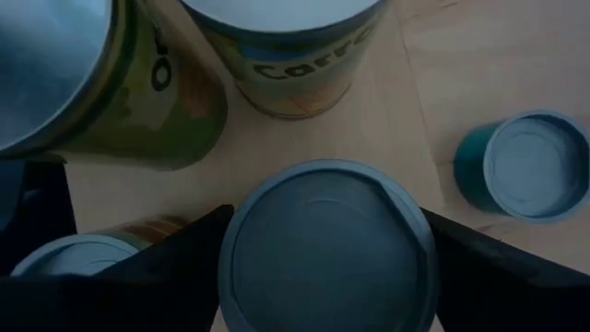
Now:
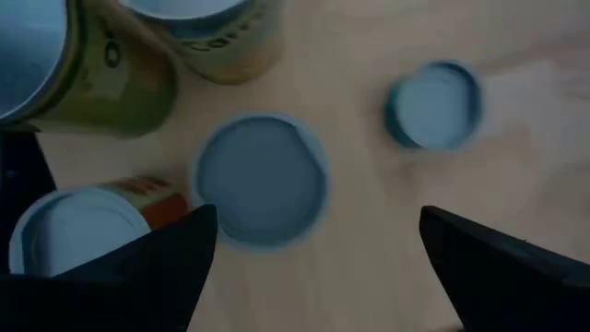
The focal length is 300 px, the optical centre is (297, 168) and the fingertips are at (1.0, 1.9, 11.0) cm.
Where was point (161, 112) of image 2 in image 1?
[204, 145]
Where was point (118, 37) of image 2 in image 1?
[171, 54]
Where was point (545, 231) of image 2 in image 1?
out of view
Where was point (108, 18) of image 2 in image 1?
[162, 29]
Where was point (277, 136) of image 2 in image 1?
[356, 197]
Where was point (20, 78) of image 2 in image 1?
[38, 96]
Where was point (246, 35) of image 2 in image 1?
[333, 64]
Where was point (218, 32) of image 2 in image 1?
[304, 56]
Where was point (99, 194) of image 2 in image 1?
[110, 244]
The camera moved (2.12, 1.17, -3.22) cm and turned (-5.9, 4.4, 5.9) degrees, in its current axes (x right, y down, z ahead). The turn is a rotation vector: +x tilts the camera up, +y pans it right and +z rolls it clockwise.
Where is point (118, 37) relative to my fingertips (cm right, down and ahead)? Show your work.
Match in image 1: (171, 54)
Lens distortion: small
With the camera's turn undone = (171, 54) rotated by (5.9, -4.4, -5.9) degrees = (123, 28)
Shift in y = 28 − 37 = -9 px, too small to triangulate
Estimated depth ≈ 12.3 cm
Right of the camera = (x − centre x) × depth ÷ focal length = (118 − 297) × 12.3 ÷ 300 = -7.3 cm
Down from the camera = (y − centre y) × depth ÷ focal length = (37 − 168) × 12.3 ÷ 300 = -5.4 cm
From the fingertips = (right, down, depth) − fingertips = (-7.3, -5.4, 12.3) − (1.0, 1.9, 11.0) = (-8.3, -7.3, 1.3) cm
Would closing now pinch that exact spot? no
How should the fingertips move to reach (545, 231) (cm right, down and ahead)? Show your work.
Match in image 1: out of view, so can't triangulate
Estimated depth ≈ 26.0 cm
Right of the camera ≈ 21.9 cm
Down from the camera ≈ 5.5 cm
From the fingertips = (right, down, depth) − fingertips = (21.9, 5.5, 26.0) − (1.0, 1.9, 11.0) = (20.9, 3.6, 15.0) cm
Would closing now pinch that exact spot? no
